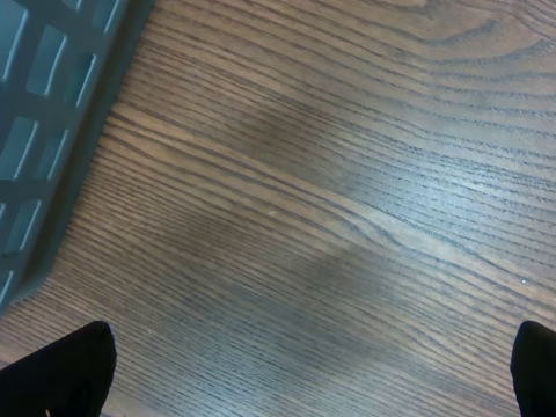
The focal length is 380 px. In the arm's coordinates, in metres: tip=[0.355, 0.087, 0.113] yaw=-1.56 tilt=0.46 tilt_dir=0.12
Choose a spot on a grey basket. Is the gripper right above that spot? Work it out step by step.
Grey basket: pixel (34, 53)
Where the gripper would land: (318, 268)
Gap right in the image ≈ -0.103 m
Gap up in the image ≈ 0.090 m
Image right, in the arm's axes = (cos(yaw), sin(yaw)) = (cos(-1.56), sin(-1.56)) = (0.011, -1.000)
Image up, in the arm's axes = (-sin(yaw), cos(yaw)) = (1.000, 0.011)
Move = gap right × image right + gap up × image up = -0.103 × (0.011, -1.000) + 0.090 × (1.000, 0.011) = (0.089, 0.104) m
New position = tip + move = (0.355, 0.087) + (0.089, 0.104) = (0.444, 0.191) m
Length of the move = √(0.089² + 0.104²) = 0.137 m
Lined up (within 0.02 m)? 0.137 ≥ 0.02, so no
